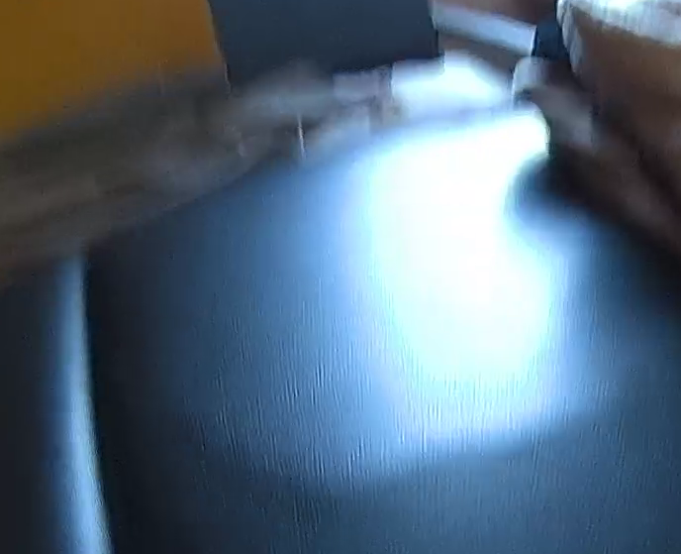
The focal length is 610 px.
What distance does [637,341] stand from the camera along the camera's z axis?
0.28 meters

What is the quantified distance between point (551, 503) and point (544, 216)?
236mm

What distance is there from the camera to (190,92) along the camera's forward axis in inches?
34.76

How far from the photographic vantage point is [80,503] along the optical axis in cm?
24.7

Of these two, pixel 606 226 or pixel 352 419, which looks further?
pixel 606 226

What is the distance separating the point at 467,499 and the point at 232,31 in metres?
0.89

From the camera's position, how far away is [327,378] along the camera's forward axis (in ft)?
0.95

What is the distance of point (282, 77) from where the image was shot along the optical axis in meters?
0.90

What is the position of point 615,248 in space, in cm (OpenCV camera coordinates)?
(16.9, -2.6, 35.7)

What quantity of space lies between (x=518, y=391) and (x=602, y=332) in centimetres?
6.5

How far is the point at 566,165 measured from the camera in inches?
18.38

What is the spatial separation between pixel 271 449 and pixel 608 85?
298mm

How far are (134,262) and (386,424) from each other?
0.821ft

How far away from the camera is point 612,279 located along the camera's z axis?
1.084 ft

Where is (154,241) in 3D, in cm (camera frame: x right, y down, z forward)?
(-13.7, -3.2, 44.4)

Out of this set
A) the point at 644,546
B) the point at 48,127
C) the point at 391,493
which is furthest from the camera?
the point at 48,127

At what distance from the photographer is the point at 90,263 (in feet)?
1.44

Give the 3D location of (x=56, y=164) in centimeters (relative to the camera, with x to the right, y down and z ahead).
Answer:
(-38.1, -17.7, 76.4)

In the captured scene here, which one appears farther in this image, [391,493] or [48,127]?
[48,127]

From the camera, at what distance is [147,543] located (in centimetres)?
22.3

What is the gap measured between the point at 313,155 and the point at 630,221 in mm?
270

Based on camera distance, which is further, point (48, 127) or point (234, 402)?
point (48, 127)

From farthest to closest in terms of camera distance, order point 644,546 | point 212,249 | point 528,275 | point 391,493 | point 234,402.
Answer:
point 212,249 → point 528,275 → point 234,402 → point 391,493 → point 644,546
